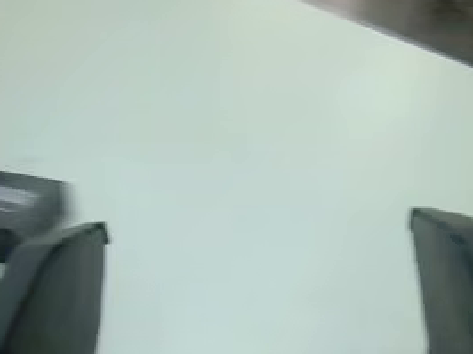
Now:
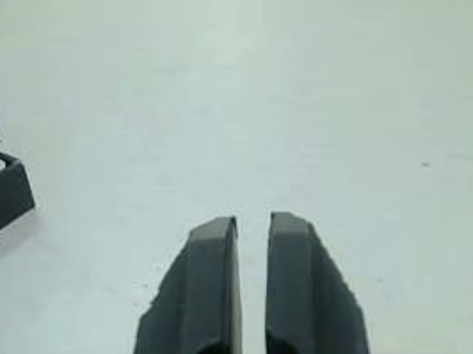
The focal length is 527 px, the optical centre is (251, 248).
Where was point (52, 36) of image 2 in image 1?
[205, 218]
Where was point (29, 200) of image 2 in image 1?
out of view
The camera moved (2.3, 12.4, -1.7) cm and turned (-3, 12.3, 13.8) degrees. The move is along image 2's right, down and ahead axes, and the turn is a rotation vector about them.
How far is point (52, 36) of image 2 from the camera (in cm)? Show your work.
In image 1: (205, 218)
Lens distortion: small
Corrected for the turn = (205, 218) rotated by (3, -12.3, -13.8) degrees = (78, 215)
Shift in y = 215 - 36 = 179 px
Pixels from centre = 215 - 248 = -33 px
Depth = (focal length * move down - pixels from centre * move ahead) / shift = (527 * 12.4 - (-33) * (-1.7)) / 179 = (6534.8 - 56.1) / 179 = 6478.7 / 179 = 36.2 cm
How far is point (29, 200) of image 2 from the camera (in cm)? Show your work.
In image 1: out of view, so can't triangulate
Depth: about 21.5 cm
